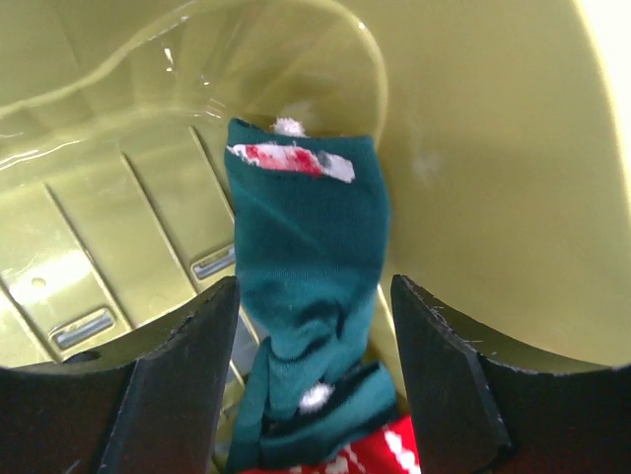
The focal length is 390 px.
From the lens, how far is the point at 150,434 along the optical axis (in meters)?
0.073

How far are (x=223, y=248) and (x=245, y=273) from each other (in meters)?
0.028

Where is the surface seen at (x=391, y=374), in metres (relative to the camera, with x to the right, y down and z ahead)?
(0.044, 0.081, 0.206)

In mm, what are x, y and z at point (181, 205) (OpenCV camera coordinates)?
(-61, -10, 182)

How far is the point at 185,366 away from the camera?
92 mm

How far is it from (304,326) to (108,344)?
0.095m

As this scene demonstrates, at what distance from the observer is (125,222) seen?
17.3 cm

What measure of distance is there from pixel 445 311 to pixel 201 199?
12.7cm

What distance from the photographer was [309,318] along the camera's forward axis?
16.8cm

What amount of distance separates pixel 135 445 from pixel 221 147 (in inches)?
5.60

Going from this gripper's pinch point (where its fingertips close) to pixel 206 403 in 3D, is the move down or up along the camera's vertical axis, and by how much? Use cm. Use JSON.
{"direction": "down", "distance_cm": 3.3}

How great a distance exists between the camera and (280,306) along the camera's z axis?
0.166 meters

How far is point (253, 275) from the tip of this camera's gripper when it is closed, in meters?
0.028

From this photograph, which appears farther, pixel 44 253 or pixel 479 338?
pixel 44 253

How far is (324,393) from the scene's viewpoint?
195mm

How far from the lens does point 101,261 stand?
0.170 m

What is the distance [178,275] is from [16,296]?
0.064 metres

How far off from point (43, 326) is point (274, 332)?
0.098m

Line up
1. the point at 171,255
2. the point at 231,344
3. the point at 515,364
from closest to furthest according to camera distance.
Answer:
the point at 515,364, the point at 231,344, the point at 171,255

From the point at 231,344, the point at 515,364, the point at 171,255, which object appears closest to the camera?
the point at 515,364

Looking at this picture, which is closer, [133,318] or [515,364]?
[515,364]

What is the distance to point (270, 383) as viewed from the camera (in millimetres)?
185

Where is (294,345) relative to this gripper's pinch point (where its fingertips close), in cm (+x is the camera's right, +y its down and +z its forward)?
(-0.6, 3.5, 2.1)

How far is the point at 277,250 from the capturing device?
0.164 m

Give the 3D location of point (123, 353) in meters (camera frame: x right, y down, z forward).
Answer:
(-0.038, 0.026, 0.077)

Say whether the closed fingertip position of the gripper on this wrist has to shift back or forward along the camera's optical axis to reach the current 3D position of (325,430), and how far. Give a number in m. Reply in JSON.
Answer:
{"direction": "forward", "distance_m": 0.042}

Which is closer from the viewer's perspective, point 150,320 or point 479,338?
point 479,338
